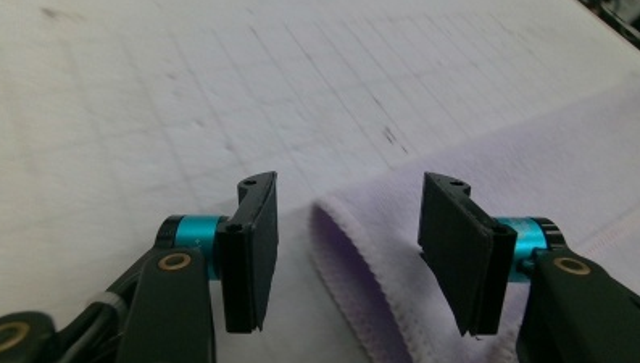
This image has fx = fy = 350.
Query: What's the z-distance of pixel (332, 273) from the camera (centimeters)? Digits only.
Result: 9.7
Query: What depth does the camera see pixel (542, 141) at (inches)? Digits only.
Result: 8.0
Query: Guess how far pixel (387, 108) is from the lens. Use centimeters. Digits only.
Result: 16.9
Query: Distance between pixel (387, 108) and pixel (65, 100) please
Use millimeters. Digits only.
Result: 130
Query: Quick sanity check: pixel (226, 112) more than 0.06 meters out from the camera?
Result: yes
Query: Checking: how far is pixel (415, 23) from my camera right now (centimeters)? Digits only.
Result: 23.2
